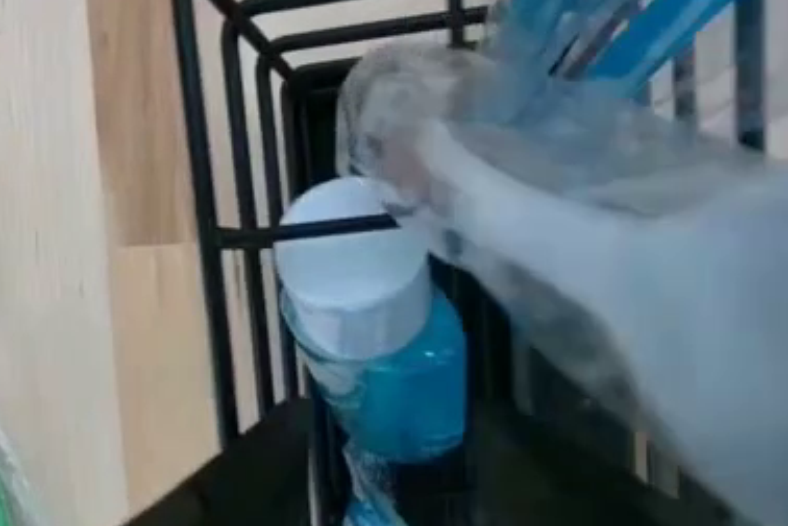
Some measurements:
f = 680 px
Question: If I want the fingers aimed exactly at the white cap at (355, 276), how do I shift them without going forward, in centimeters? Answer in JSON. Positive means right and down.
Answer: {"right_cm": -0.6, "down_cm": -2.2}

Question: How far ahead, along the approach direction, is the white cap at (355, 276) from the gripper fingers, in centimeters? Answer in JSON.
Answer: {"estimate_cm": 0.9}

